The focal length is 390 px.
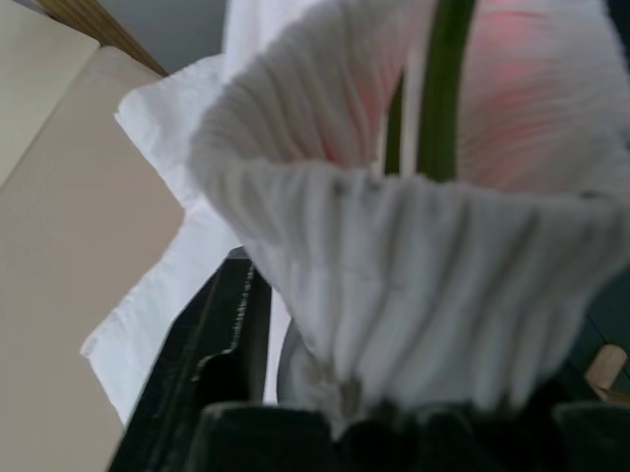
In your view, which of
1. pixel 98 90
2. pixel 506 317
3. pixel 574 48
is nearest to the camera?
pixel 506 317

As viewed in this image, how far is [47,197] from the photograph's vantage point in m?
0.327

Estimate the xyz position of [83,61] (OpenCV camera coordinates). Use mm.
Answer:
(-228, -171, 375)

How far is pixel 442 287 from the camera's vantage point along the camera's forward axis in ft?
0.237

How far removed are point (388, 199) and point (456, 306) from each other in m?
0.024

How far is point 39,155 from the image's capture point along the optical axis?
13.58 inches

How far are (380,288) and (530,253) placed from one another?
1.14 inches

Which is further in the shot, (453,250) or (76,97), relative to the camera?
(76,97)

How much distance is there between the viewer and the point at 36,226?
0.321m

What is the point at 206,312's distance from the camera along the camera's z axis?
6.8 centimetres

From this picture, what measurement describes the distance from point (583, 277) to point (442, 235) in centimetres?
2.8

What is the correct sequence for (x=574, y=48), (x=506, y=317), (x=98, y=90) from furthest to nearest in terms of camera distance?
1. (x=98, y=90)
2. (x=574, y=48)
3. (x=506, y=317)

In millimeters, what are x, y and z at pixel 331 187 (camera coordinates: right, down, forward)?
(3, -10, 77)

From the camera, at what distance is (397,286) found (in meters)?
0.073

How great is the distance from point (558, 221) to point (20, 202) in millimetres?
401

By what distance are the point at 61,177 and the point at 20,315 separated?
0.117 m

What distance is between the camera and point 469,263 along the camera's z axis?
73mm

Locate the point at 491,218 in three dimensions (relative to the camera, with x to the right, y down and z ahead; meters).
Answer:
(0.034, -0.003, 0.074)

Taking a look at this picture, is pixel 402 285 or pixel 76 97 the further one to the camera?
pixel 76 97

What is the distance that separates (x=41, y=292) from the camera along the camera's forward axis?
298 millimetres

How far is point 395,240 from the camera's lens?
7.4 centimetres
